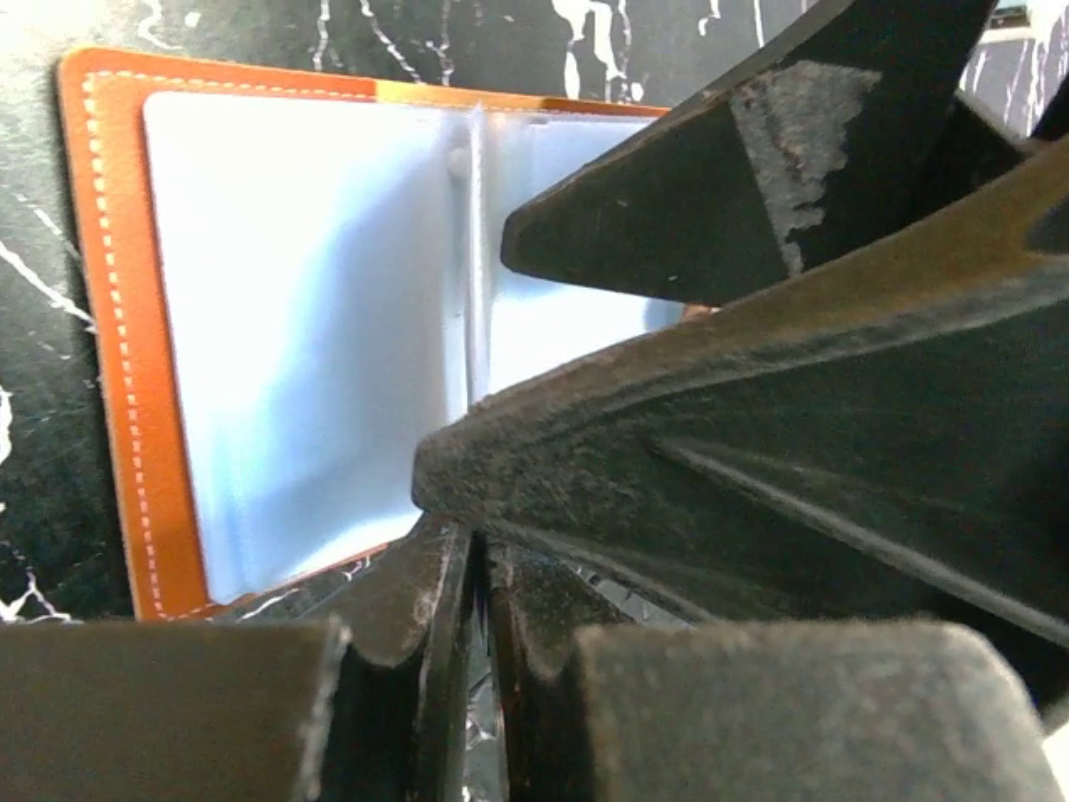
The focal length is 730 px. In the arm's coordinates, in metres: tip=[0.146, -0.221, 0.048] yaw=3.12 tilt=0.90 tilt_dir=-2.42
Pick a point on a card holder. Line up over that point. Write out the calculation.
Card holder: pixel (111, 79)
Going straight down, the gripper lands at: (393, 458)
Gap right in the image ≈ -0.050 m
Gap up in the image ≈ 0.078 m
Image right, in the arm's axes = (cos(yaw), sin(yaw)) = (cos(3.12), sin(3.12)) = (-1.000, 0.022)
Image up, in the arm's axes = (-sin(yaw), cos(yaw)) = (-0.022, -1.000)
Move = gap right · image right + gap up · image up = -0.050 · (-1.000, 0.022) + 0.078 · (-0.022, -1.000) = (0.048, -0.079) m
Goal = tip + move = (0.146, -0.221) + (0.048, -0.079) = (0.194, -0.300) m
Distance to move = √(0.048² + (-0.079)²) = 0.092 m
Lined up before the move (within 0.02 m)? 0.092 ≥ 0.02, so no
